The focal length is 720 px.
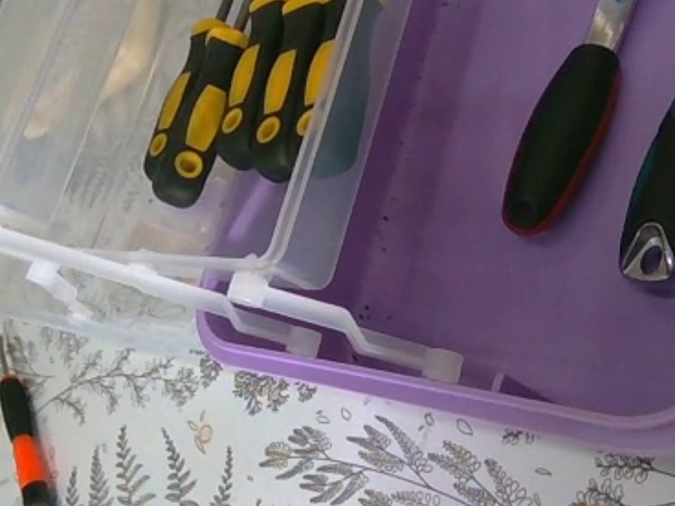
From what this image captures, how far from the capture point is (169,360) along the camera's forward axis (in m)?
0.327

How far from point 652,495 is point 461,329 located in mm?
77

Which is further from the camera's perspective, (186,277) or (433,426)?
(433,426)

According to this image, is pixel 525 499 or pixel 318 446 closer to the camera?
pixel 525 499

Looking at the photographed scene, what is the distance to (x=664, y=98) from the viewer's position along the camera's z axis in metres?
0.227

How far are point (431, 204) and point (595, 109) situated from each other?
67 mm

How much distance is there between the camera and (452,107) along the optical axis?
0.280 meters

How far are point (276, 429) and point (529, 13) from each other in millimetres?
186

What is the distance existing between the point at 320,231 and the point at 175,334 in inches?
6.89

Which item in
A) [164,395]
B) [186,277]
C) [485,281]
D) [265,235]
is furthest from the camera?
[164,395]

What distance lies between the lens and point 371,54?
0.194 metres

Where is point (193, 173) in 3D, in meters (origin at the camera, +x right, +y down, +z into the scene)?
(-0.044, -0.024, 0.218)

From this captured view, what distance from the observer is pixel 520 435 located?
216 millimetres

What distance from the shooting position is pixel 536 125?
232 mm

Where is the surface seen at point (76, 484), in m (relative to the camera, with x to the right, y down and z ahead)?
(-0.125, 0.111, 0.336)

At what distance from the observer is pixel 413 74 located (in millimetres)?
296

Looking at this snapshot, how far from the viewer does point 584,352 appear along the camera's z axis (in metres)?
0.213

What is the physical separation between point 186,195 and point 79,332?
0.198 metres

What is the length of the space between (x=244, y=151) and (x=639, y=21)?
0.141 m

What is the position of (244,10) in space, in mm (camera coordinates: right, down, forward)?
(-31, -81, 241)

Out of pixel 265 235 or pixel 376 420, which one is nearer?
pixel 265 235

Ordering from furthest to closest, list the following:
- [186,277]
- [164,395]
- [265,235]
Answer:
[164,395]
[265,235]
[186,277]

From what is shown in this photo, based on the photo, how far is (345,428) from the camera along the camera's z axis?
256 millimetres
